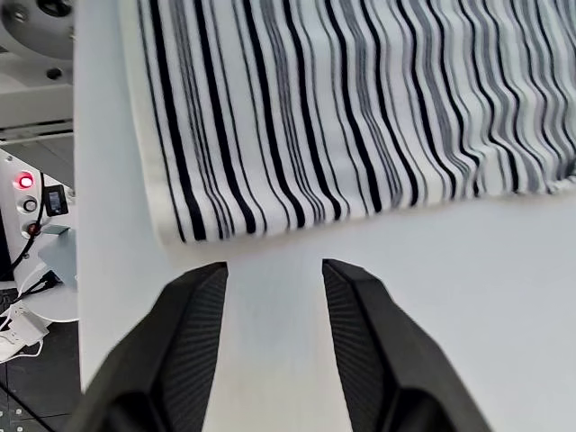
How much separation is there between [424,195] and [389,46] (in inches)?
3.04

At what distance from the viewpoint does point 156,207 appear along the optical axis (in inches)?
4.75

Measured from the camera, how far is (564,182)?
0.16m

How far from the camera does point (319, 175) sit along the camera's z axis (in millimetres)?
135

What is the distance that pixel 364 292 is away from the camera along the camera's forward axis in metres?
0.07

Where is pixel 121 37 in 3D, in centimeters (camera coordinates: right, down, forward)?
(-7.4, -8.9, 12.1)

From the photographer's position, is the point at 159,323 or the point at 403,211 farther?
the point at 403,211

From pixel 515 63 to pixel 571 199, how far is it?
8.6 cm

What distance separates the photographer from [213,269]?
3.31 inches

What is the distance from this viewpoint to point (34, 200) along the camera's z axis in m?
0.55

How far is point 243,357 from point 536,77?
0.721 ft

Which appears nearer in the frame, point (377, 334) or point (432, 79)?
point (377, 334)

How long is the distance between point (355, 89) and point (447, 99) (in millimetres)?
51

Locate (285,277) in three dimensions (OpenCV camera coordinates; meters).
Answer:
(0.000, 0.020, 0.130)

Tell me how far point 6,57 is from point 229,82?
0.16m

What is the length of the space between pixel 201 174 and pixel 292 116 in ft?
0.17

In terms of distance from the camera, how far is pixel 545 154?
15.5 cm

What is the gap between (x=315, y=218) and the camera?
0.437 feet

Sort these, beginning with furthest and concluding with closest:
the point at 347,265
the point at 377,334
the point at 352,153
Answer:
the point at 352,153, the point at 347,265, the point at 377,334

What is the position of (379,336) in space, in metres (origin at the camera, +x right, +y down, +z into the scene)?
(0.021, 0.022, 0.061)

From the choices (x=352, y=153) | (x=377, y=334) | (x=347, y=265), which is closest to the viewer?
(x=377, y=334)

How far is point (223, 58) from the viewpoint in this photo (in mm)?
126

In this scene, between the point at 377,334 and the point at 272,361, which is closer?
the point at 377,334
